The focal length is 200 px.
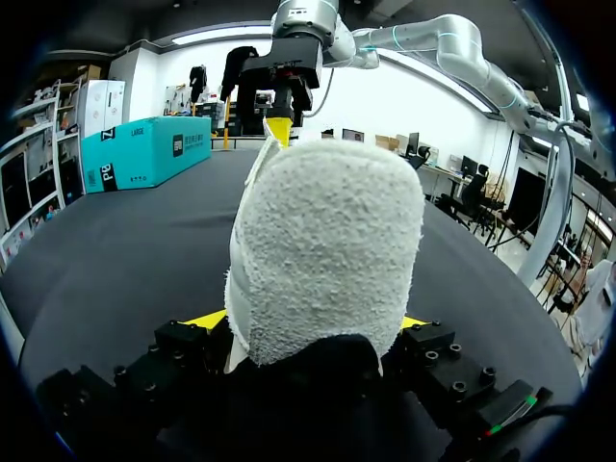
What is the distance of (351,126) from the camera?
2839 millimetres

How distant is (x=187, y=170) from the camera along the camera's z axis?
1.557ft

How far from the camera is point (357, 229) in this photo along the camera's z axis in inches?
1.98

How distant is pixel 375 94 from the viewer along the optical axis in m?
2.594

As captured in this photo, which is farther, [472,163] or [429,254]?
[472,163]

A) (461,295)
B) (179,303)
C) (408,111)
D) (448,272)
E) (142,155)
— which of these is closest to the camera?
(179,303)

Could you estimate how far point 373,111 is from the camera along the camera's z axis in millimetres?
2732

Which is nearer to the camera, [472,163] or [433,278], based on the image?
[433,278]

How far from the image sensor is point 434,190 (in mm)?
3507

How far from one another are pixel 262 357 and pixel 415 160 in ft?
8.954

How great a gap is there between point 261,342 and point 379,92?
3686 mm

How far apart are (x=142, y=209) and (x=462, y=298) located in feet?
1.503

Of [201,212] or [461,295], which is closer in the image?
[461,295]

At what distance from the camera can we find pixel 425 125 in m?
2.884

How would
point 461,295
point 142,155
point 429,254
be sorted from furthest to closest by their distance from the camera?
1. point 142,155
2. point 429,254
3. point 461,295

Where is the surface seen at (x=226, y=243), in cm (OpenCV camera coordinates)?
(-8.5, 0.7, 20.8)

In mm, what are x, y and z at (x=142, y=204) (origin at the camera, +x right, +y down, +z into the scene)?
(-285, -55, 268)

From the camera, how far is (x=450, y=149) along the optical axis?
3132 mm

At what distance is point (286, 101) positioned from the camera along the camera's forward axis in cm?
19.7

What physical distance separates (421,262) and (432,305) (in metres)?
0.075

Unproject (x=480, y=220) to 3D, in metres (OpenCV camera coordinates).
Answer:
(2.638, -0.230, 2.218)

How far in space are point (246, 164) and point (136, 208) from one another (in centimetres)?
39.1

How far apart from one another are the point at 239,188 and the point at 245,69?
0.225 meters
